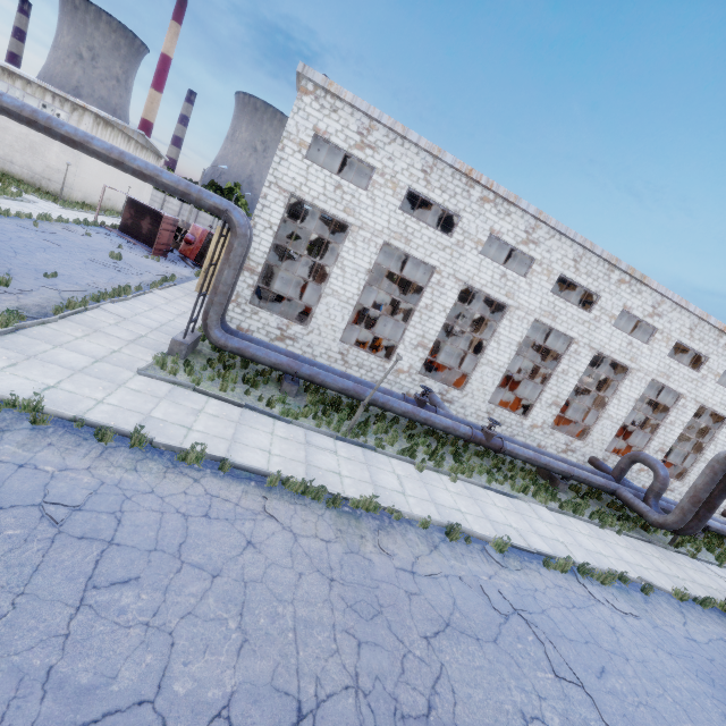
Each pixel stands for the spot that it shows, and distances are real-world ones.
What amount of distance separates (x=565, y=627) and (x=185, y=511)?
8.45 meters

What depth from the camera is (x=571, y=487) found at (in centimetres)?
1797

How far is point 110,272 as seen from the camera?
59.4 feet

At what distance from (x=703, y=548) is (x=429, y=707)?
22101mm

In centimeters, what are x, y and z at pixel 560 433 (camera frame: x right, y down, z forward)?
(1174, 421, 2153)

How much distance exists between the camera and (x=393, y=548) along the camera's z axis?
791cm

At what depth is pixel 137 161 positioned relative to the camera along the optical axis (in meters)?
10.5

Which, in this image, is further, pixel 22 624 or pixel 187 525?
pixel 187 525

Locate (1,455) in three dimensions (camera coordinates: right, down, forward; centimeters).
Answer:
(-584, 150, 587)

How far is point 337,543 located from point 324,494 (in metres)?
1.48

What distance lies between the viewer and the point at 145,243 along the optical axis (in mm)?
29125

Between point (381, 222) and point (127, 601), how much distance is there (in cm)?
1548

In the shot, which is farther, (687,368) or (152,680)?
(687,368)

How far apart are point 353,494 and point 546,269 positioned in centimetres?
1539

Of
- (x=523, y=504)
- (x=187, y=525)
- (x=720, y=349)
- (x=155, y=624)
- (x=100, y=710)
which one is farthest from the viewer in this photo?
(x=720, y=349)

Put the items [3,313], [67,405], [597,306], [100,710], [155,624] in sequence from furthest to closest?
[597,306] > [3,313] > [67,405] > [155,624] > [100,710]

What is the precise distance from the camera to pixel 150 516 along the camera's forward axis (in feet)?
19.8

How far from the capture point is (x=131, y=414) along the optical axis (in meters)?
8.31

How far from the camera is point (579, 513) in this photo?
1484cm

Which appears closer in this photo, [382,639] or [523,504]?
[382,639]

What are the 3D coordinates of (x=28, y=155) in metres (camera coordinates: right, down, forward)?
(-28.01, -17.36, 30.44)

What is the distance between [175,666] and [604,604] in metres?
10.5

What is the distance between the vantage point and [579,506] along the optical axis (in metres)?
15.2
